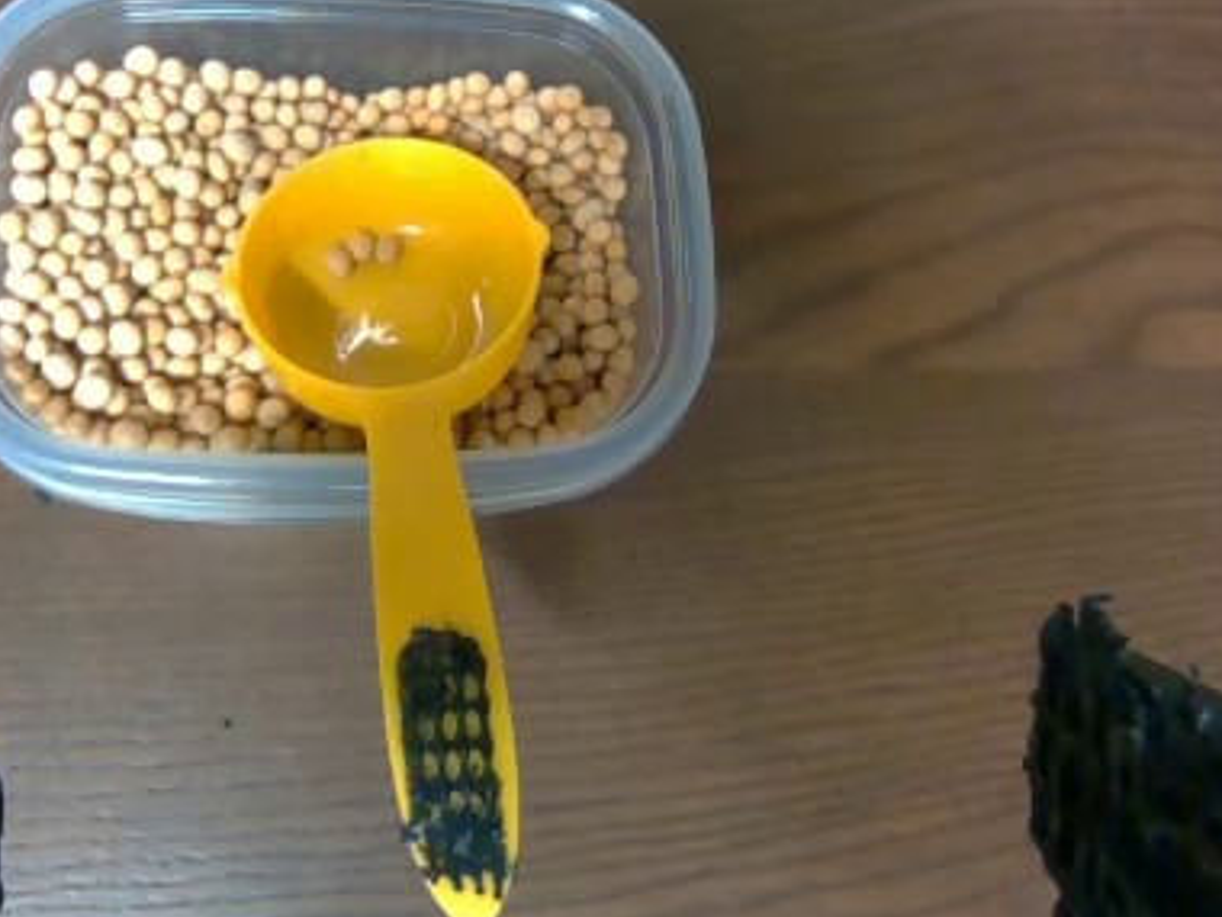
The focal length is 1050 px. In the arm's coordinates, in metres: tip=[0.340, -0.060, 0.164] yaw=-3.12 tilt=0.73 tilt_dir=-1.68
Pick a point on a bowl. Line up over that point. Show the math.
Bowl: at (371, 24)
Spot straight below the gripper: (412, 739)
Error right in the picture ≈ -0.012 m
Error up in the picture ≈ 0.155 m
Picture right, in the arm's axes = (cos(yaw), sin(yaw)) = (cos(-3.12), sin(-3.12)) = (-1.000, -0.022)
Picture up, in the arm's axes = (-sin(yaw), cos(yaw)) = (0.022, -1.000)
Move = error right × picture right + error up × picture up = -0.012 × (-1.000, -0.022) + 0.155 × (0.022, -1.000) = (0.015, -0.155) m
Target = tip + move = (0.340, -0.060) + (0.015, -0.155) = (0.355, -0.215) m
Distance to move = √(0.015² + (-0.155)²) = 0.156 m
Lined up before the move (within 0.02 m)? 0.156 ≥ 0.02, so no
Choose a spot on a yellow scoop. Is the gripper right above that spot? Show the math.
Yellow scoop: at (393, 339)
Spot straight below the gripper: (412, 739)
Error right in the picture ≈ -0.004 m
Error up in the picture ≈ 0.086 m
Picture right, in the arm's axes = (cos(yaw), sin(yaw)) = (cos(-3.12), sin(-3.12)) = (-1.000, -0.022)
Picture up, in the arm's axes = (-sin(yaw), cos(yaw)) = (0.022, -1.000)
Move = error right × picture right + error up × picture up = -0.004 × (-1.000, -0.022) + 0.086 × (0.022, -1.000) = (0.006, -0.086) m
Target = tip + move = (0.340, -0.060) + (0.006, -0.086) = (0.346, -0.146) m
Distance to move = √(0.006² + (-0.086)²) = 0.086 m
Lined up (within 0.02 m)? 0.086 ≥ 0.02, so no
